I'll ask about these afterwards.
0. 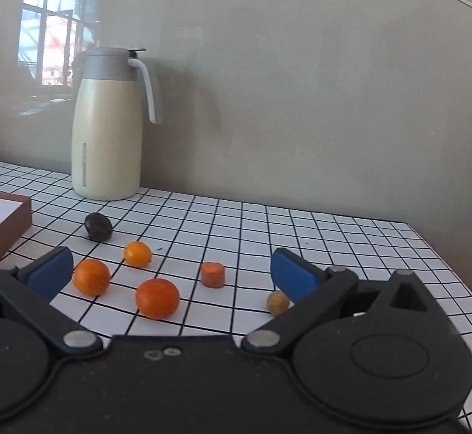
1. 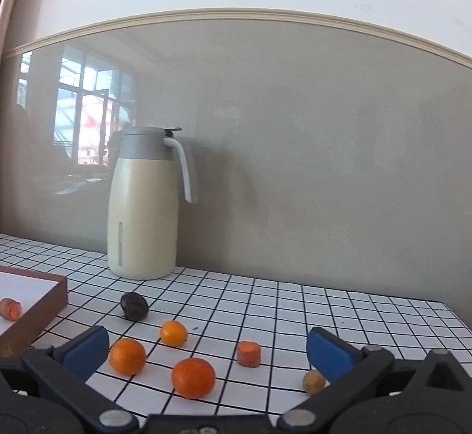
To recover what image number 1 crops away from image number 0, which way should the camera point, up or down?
down
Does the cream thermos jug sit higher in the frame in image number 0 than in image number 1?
yes
